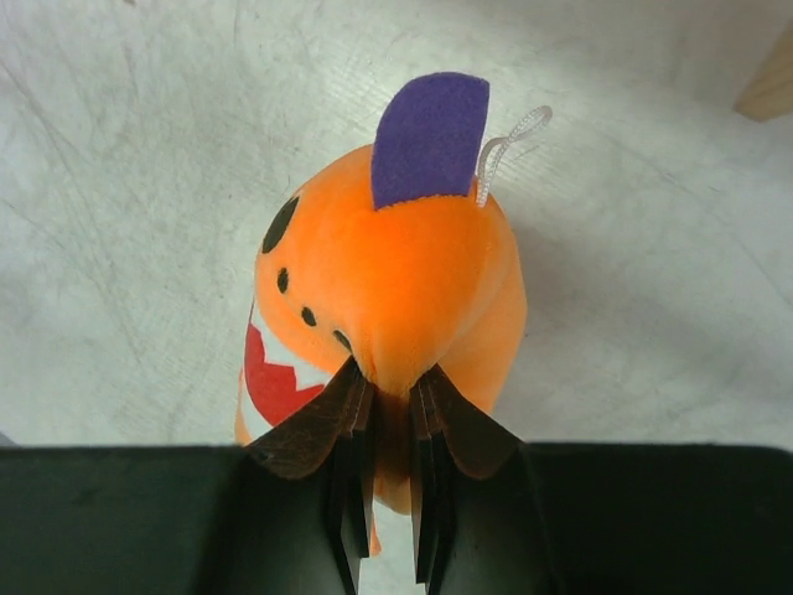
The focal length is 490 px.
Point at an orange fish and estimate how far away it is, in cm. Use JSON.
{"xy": [387, 267], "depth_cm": 11.9}
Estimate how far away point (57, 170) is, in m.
0.339
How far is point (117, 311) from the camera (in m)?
0.346
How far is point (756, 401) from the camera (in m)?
0.255
